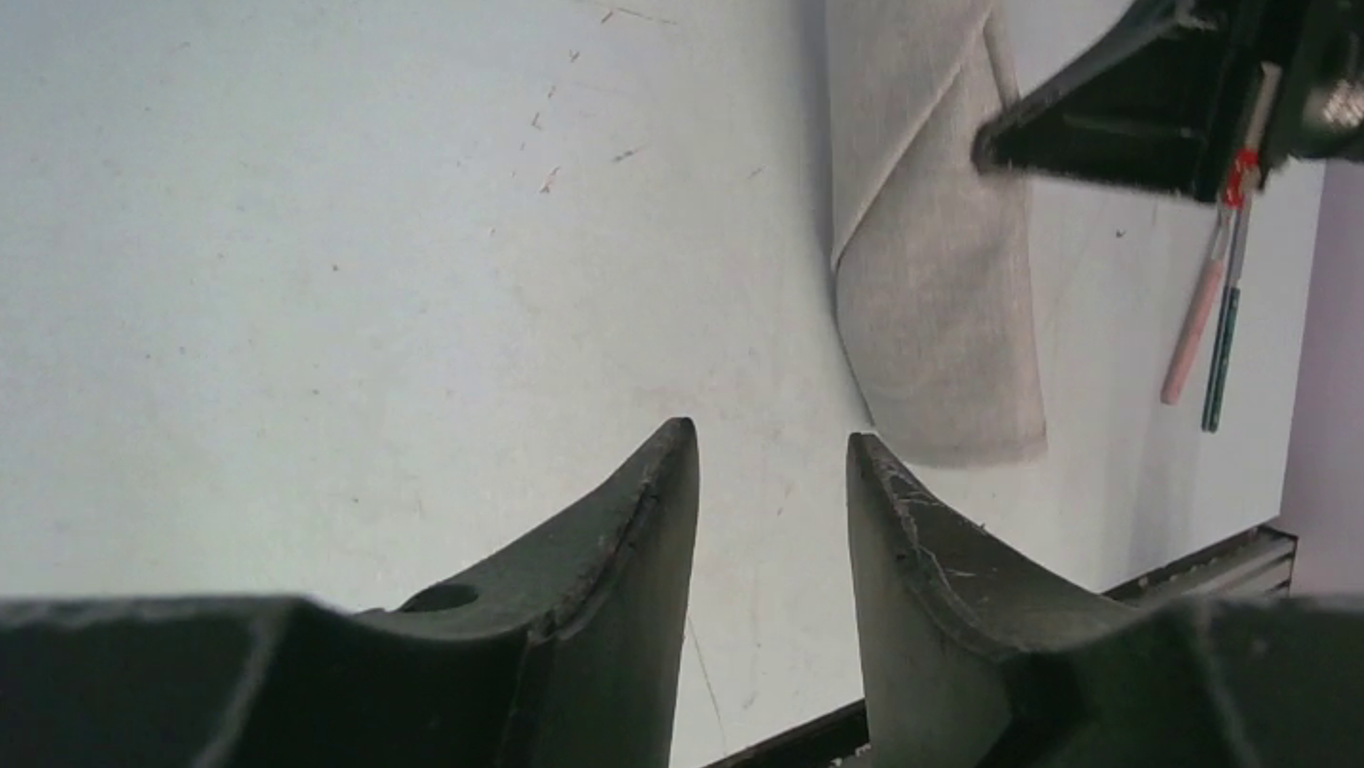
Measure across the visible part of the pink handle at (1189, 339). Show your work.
Real size: about 11.9 cm
Edge pixels: (1168, 404), (1217, 260)
Size in pixels = sqrt((1217 - 1168)^2 + (404 - 260)^2) = 152 px
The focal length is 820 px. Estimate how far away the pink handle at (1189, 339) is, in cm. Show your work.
Distance = focal length * real size / size in pixels = 820 * 11.9 / 152 = 64.2 cm
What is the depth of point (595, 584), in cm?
7.7
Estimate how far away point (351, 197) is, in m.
0.24
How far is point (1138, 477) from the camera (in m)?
0.59
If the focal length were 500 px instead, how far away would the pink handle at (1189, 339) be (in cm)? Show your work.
Distance = focal length * real size / size in pixels = 500 * 11.9 / 152 = 39.1 cm
